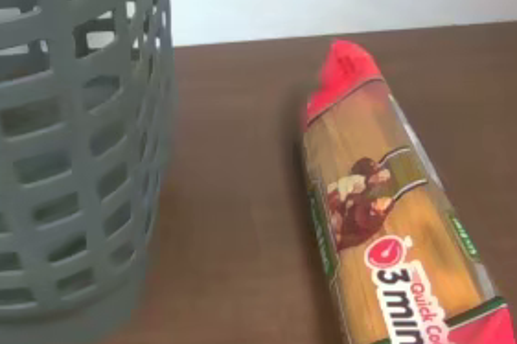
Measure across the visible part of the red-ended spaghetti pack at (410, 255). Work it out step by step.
True span ~ 7.1 cm
Edges: (331, 291), (467, 230)
Span in the image = sqrt((467 - 331)**2 + (291 - 230)**2) = 149 px
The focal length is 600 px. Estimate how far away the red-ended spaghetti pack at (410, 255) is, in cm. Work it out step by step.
Distance = focal length * true span / span in the image = 600 * 7.1 / 149 = 28.6 cm
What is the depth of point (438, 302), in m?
0.252
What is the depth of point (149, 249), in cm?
36.1
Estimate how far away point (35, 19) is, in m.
0.199
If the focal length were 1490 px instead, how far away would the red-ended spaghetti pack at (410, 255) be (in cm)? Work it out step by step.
Distance = focal length * true span / span in the image = 1490 * 7.1 / 149 = 71.0 cm
